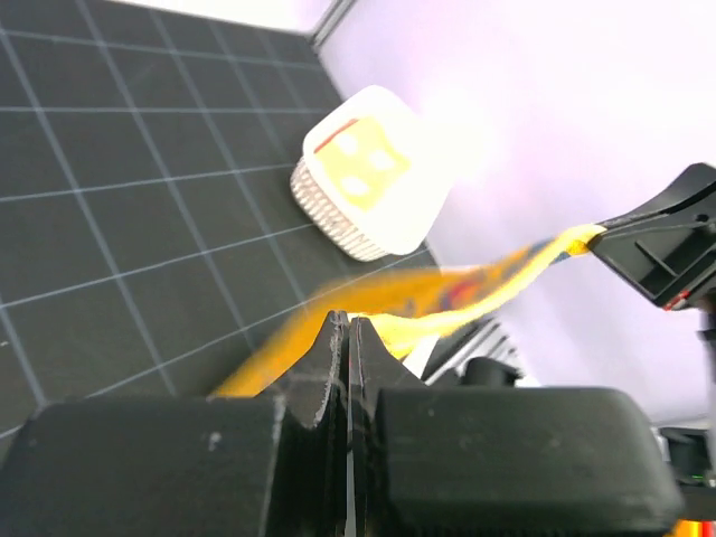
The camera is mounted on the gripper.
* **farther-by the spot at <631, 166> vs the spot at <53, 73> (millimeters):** 181
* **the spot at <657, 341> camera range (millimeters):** 755
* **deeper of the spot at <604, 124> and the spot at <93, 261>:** spot at <604, 124>
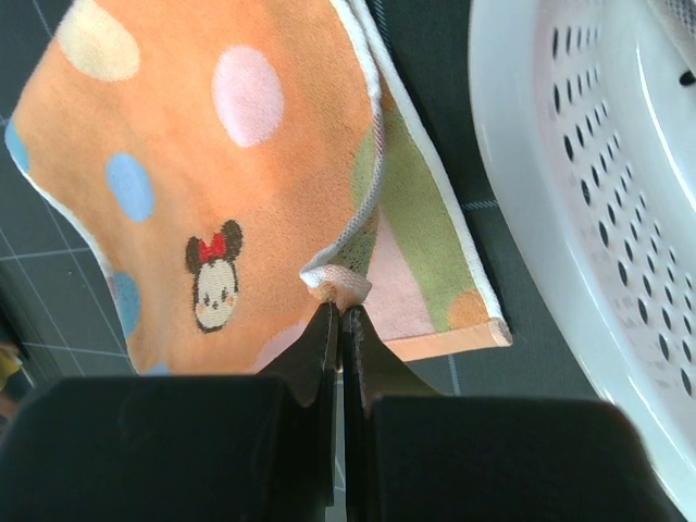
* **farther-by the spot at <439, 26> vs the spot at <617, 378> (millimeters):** 62
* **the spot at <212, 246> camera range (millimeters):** 247
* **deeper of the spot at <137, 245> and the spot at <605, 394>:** spot at <137, 245>
